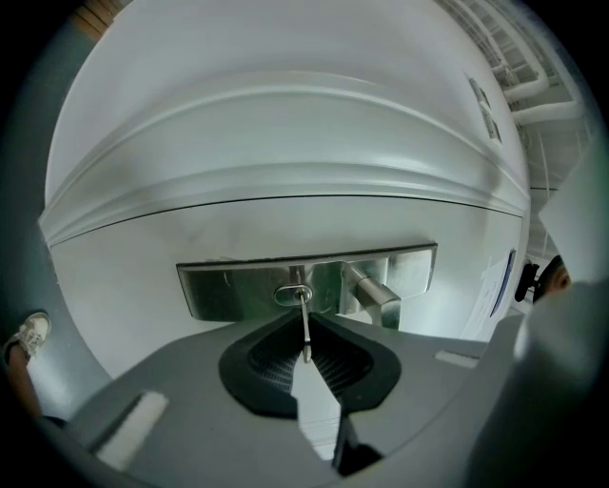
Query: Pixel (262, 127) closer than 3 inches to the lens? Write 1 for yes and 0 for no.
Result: 0
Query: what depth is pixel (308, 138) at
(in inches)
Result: 4.7
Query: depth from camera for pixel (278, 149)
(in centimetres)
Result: 11.8
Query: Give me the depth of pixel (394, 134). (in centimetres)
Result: 12.4
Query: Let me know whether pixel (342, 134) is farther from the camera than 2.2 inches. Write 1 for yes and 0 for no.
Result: 1
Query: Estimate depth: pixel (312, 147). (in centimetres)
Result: 12.1
